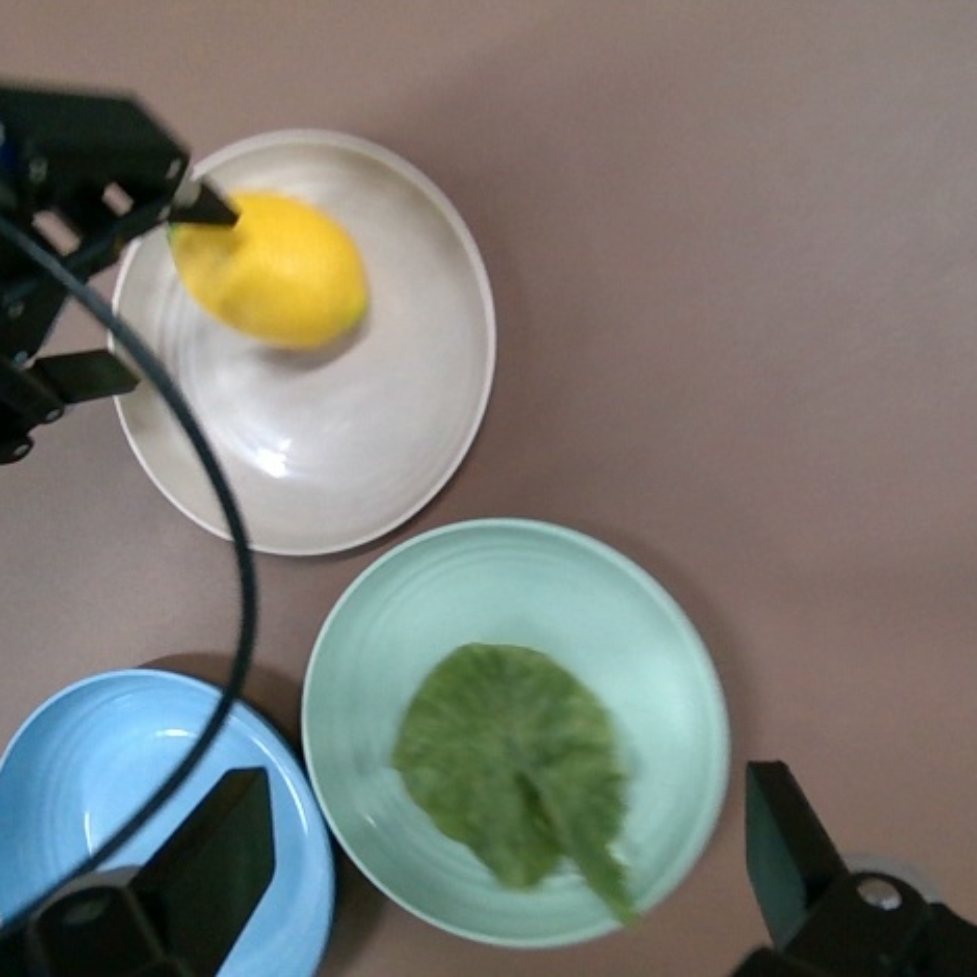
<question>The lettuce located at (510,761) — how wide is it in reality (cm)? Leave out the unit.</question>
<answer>11.5</answer>
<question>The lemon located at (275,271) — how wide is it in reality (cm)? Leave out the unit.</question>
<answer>6.9</answer>
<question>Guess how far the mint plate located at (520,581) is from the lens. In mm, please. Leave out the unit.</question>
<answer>372</answer>
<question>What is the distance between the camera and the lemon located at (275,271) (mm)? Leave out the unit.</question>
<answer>334</answer>
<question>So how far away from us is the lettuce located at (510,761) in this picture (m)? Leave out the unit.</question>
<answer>0.369</answer>
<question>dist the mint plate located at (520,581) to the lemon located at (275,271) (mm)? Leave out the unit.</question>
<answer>171</answer>
